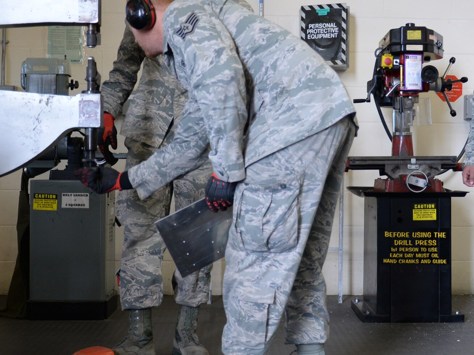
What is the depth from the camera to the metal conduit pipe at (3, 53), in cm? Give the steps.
Opposite edges: (4, 28), (4, 85)
Physical span across the view ≈ 34.8 cm
Span in pixels = 85 - 28 = 57 px
Focal length ≈ 590 px
Depth = focal length × physical span / span in pixels = 590 × 34.8 / 57 = 360.2 cm
